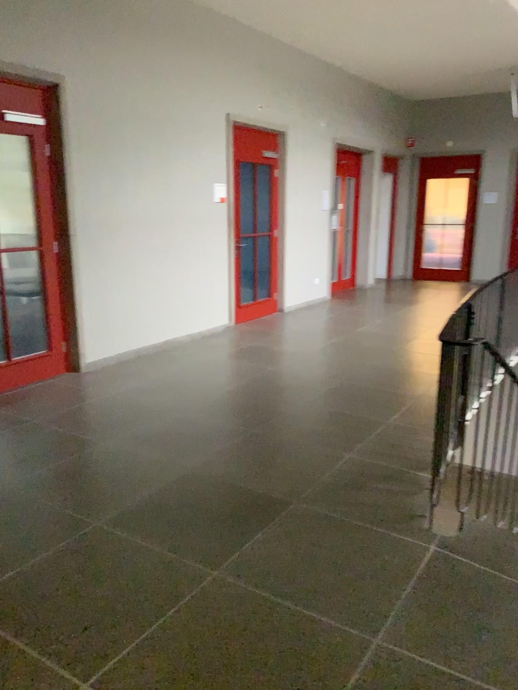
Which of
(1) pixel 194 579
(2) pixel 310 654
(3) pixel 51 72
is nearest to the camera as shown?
(2) pixel 310 654

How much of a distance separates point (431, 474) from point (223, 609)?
1.24 metres

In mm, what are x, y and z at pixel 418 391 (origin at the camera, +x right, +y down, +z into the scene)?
(1303, 435, 4660)

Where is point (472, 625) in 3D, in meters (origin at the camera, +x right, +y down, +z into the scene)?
(0.76, 1.02, 2.04)

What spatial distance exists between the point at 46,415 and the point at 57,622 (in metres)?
2.21

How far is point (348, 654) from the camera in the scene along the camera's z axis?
74.7 inches

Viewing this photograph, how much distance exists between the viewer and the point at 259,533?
2.61 meters

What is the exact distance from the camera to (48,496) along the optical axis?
2.92m

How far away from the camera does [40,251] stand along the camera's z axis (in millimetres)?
4691

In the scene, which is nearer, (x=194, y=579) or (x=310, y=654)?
(x=310, y=654)

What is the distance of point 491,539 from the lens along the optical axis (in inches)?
101

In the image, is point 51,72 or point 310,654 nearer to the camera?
point 310,654

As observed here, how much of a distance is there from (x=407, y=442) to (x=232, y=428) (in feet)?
3.75

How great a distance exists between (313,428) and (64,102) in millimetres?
3312

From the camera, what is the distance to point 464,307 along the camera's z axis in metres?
3.13

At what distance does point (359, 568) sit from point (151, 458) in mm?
1476

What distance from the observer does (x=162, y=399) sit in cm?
441

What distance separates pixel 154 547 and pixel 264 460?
40.5 inches

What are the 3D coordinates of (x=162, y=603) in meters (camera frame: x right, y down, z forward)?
(-0.36, 0.99, 2.13)

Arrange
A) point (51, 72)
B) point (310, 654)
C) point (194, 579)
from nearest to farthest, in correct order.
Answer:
point (310, 654) → point (194, 579) → point (51, 72)

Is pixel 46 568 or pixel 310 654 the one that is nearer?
pixel 310 654

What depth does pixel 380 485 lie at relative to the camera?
3080 millimetres

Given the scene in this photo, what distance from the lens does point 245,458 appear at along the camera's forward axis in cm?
340
